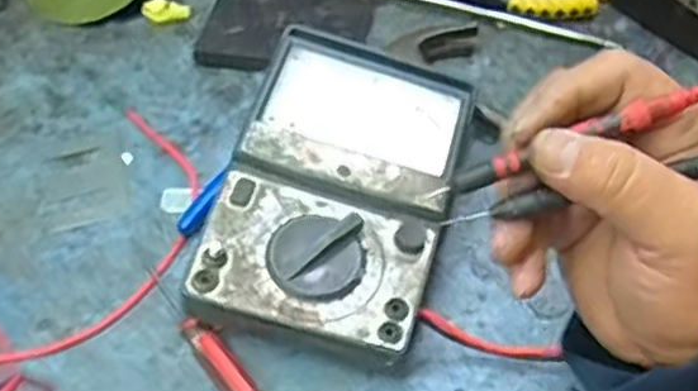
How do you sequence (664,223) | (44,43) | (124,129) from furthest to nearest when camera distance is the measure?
(44,43) > (124,129) > (664,223)

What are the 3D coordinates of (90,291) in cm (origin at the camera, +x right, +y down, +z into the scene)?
(-13.4, 5.1, 45.4)

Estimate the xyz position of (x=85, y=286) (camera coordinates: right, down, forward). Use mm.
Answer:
(-137, 48, 456)

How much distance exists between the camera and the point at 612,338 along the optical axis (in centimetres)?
32.6

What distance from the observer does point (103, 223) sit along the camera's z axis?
0.48m

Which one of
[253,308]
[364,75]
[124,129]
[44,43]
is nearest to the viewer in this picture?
[253,308]

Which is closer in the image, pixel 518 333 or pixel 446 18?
pixel 518 333

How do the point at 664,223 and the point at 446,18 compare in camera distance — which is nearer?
the point at 664,223

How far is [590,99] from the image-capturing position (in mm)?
289

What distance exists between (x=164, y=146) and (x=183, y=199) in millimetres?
41

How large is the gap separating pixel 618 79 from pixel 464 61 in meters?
0.28

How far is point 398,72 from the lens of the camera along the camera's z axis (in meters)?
0.47

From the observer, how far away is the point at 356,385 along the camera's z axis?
41.2 centimetres

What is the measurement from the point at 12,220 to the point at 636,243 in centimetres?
35.6

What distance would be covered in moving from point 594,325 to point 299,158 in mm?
172

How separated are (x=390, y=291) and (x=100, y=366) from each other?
0.15m

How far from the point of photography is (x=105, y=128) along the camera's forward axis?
20.78 inches

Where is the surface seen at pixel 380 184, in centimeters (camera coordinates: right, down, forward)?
(1.7, -0.6, 42.3)

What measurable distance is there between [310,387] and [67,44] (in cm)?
30.8

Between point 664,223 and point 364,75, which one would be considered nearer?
point 664,223

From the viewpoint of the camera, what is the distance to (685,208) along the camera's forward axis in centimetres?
26.4

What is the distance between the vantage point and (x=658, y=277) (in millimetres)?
279

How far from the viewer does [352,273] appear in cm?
40.3
